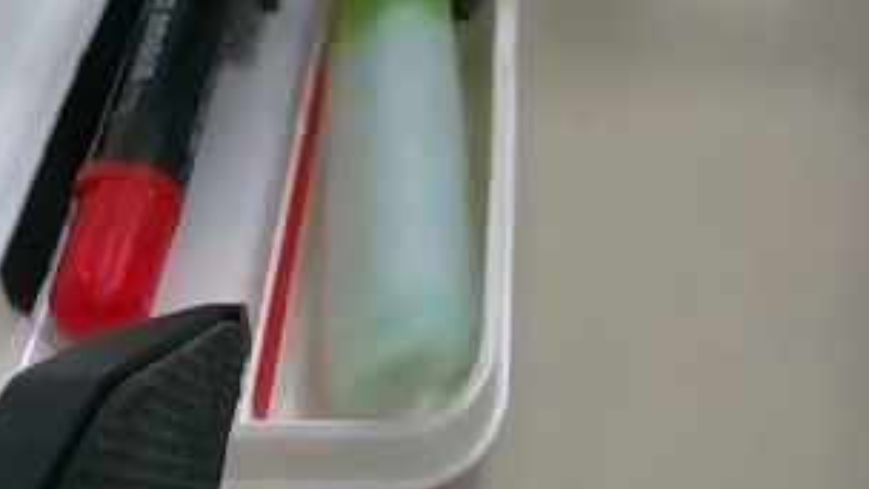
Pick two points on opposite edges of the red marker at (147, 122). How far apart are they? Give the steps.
Physical size ~ 1.6 cm
Endpoints: (111, 113), (199, 136)
Apparent size = sqrt((199 - 111)**2 + (136 - 113)**2) = 91 px
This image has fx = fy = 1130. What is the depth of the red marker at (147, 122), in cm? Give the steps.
Depth = focal length * physical size / apparent size = 1130 * 1.6 / 91 = 19.9 cm
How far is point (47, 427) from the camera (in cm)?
7.2
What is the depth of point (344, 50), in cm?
23.0
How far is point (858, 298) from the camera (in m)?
0.201
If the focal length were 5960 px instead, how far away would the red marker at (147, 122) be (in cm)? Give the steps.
Depth = focal length * physical size / apparent size = 5960 * 1.6 / 91 = 104.8 cm
